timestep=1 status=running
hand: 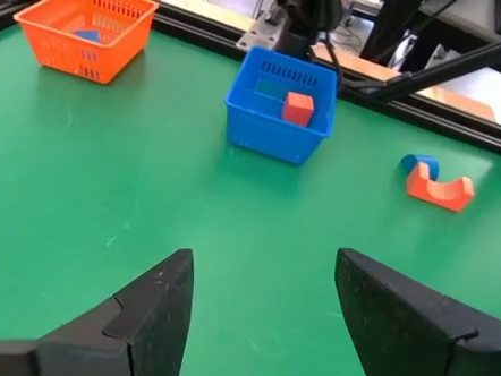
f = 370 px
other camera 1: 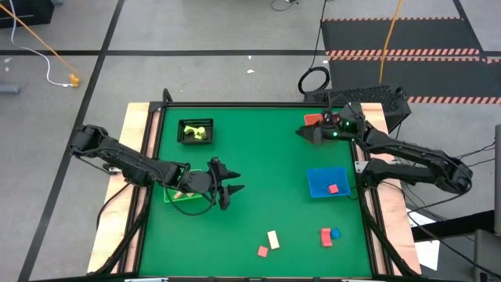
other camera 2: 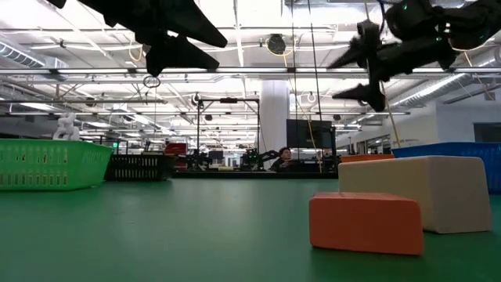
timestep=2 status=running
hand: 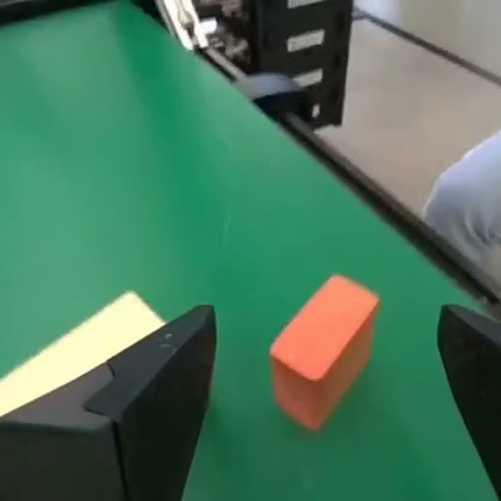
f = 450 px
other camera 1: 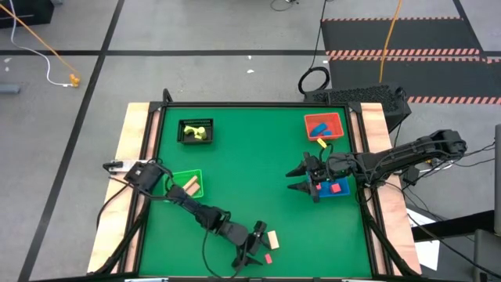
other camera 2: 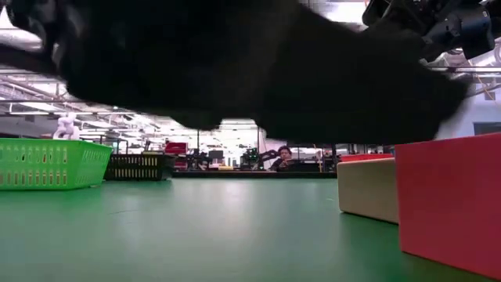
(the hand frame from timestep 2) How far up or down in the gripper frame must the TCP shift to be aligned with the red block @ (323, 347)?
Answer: 0.003 meters down
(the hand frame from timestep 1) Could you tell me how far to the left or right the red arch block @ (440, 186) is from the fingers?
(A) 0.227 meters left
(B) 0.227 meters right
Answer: (B) 0.227 meters right
